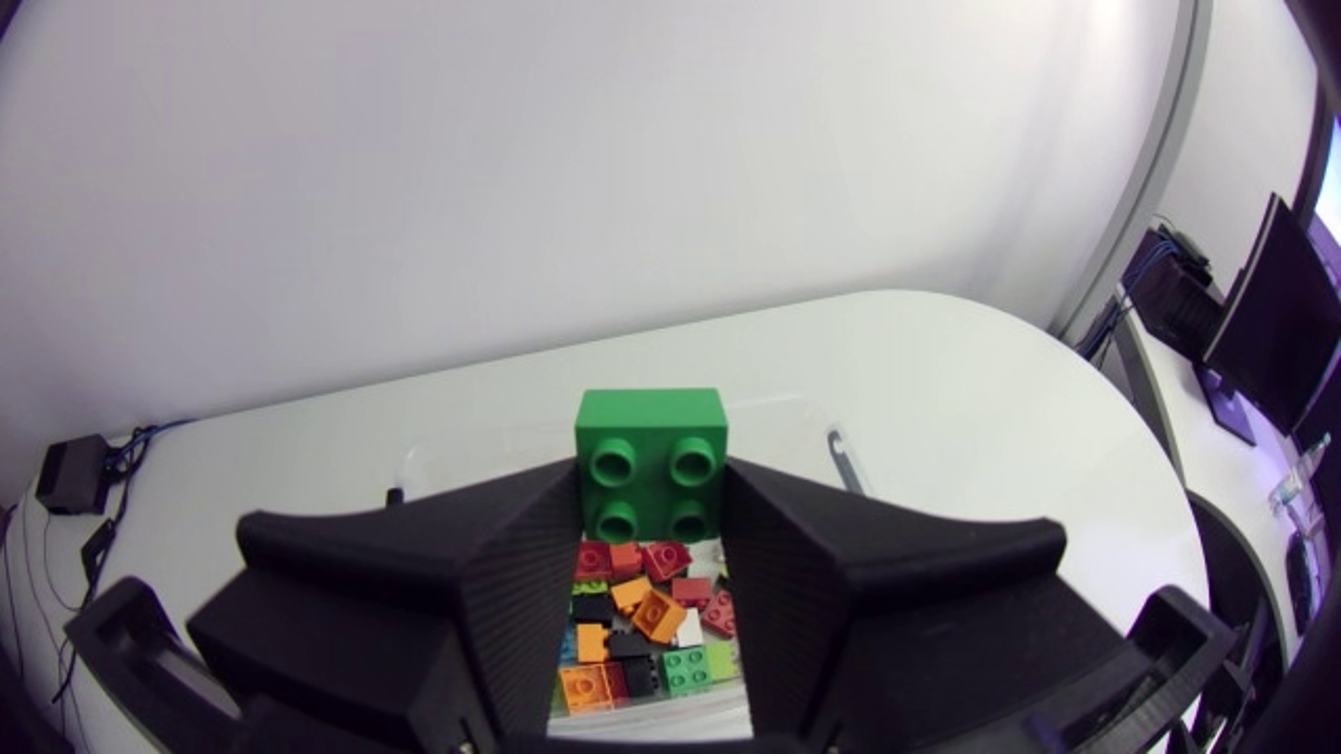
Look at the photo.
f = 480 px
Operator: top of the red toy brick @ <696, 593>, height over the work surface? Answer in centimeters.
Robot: Its top is 3.6 cm up.
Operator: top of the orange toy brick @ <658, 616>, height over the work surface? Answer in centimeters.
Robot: Its top is 4.6 cm up.
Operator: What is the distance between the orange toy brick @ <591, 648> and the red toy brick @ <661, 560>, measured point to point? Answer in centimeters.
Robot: Best guess: 9.1 cm.
